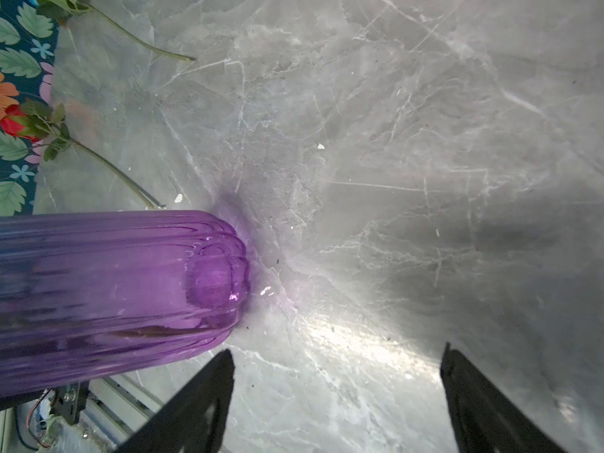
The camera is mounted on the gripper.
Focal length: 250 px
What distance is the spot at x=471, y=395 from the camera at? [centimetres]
~7.1 cm.
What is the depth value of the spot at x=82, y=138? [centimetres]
~45.6 cm.
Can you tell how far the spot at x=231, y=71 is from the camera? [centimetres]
~25.3 cm.
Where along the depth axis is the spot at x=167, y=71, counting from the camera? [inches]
~12.6 in.
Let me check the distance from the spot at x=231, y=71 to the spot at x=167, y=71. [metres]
~0.119 m.
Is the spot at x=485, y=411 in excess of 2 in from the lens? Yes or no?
Yes.
